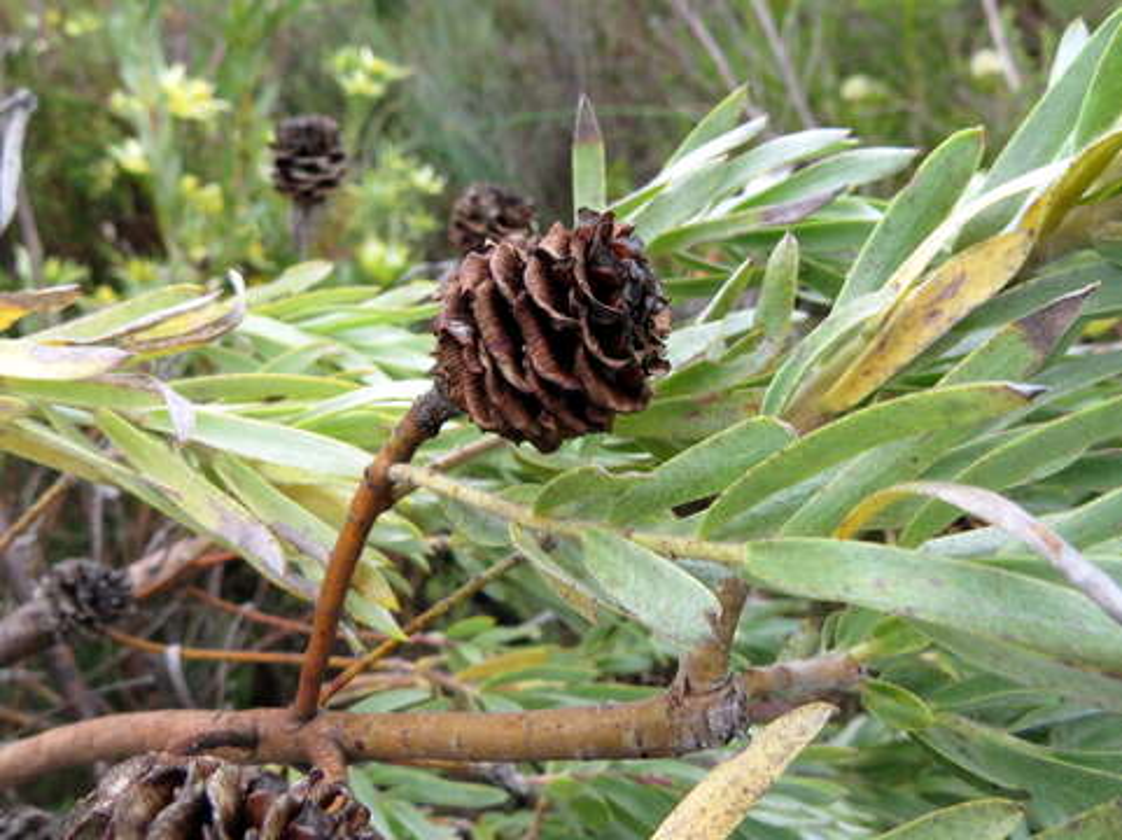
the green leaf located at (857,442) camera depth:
25.5 cm
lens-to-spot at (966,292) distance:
26.6 cm
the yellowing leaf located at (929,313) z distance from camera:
26.7 cm
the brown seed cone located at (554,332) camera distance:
28.0 cm
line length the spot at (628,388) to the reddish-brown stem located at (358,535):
5.0 cm
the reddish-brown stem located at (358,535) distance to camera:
29.5 cm
